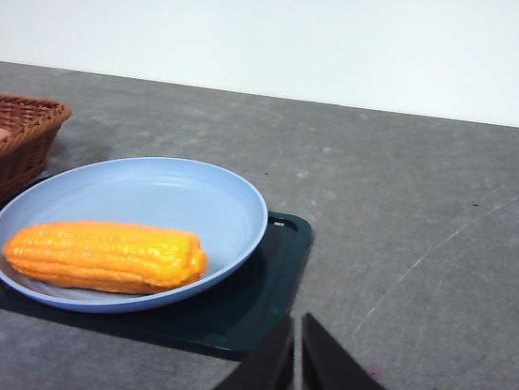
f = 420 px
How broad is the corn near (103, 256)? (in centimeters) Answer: 4.4 cm
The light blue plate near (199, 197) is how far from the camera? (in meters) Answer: 0.386 m
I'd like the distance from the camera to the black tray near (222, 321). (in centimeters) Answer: 27.7 cm
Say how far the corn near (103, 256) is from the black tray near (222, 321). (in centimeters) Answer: 8.5 cm
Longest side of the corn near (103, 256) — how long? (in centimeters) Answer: 13.2 cm
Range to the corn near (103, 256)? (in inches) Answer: 10.3 in
